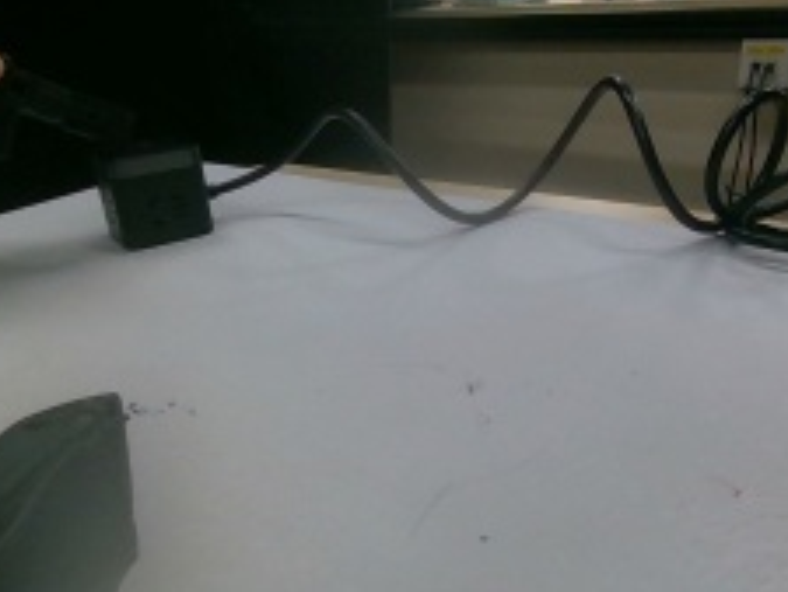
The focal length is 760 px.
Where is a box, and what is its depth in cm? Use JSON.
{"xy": [155, 197], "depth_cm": 47.7}
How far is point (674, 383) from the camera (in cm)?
28.8
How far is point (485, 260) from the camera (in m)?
0.419
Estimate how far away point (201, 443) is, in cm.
27.3
